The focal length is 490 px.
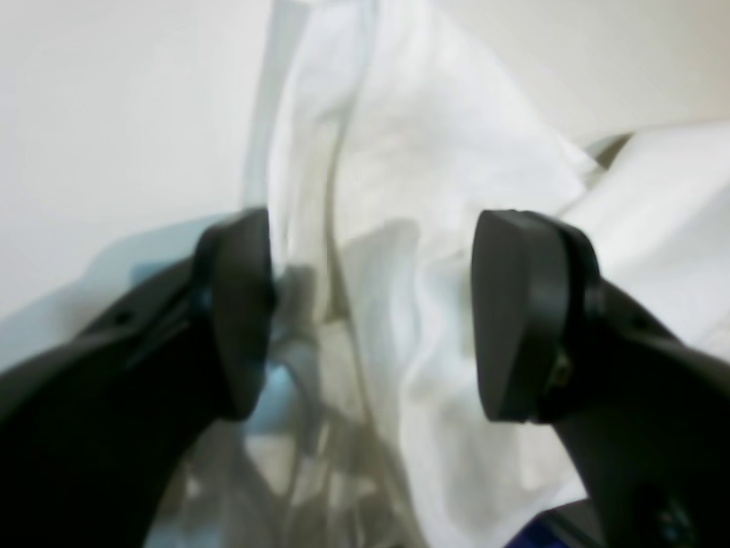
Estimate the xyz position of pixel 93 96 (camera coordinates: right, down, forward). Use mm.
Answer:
(-53, -35, 99)

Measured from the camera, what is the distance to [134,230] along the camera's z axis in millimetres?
108

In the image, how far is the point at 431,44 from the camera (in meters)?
0.12

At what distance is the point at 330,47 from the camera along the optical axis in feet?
0.39

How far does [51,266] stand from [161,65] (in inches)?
1.85

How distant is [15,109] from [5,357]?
0.161ft

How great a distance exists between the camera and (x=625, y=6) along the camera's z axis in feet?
0.50

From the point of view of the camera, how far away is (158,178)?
10.7 cm

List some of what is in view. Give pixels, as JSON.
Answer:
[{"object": "t-shirt", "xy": [421, 176]}]

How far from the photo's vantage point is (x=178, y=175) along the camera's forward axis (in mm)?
109

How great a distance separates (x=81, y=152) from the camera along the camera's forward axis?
3.96 inches

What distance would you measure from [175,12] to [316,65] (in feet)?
0.10

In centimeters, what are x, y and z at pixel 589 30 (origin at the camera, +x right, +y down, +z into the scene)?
(7.0, -7.6, 14.8)

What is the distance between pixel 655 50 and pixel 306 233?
5.46 inches

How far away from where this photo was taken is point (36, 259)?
102 mm
